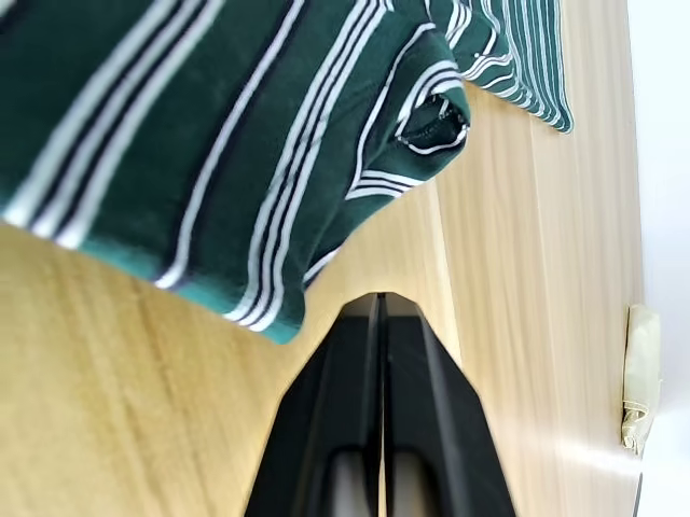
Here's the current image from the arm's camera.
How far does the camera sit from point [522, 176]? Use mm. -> 233 millimeters
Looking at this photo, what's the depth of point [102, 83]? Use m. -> 0.062 meters
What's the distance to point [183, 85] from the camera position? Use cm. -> 7.2 centimeters
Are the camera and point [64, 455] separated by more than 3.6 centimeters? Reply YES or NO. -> YES
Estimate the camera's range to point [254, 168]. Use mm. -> 85 millimeters
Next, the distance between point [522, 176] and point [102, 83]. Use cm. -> 24.2 centimeters
